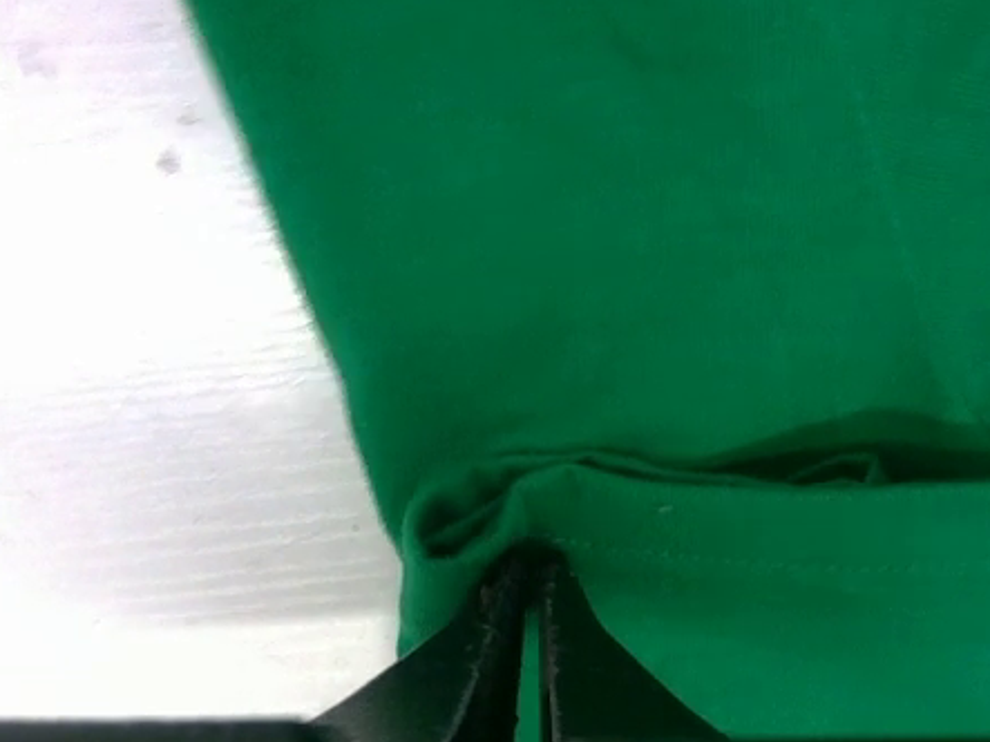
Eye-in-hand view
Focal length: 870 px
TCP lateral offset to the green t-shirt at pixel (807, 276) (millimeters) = right by 41
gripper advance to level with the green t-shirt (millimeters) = 20
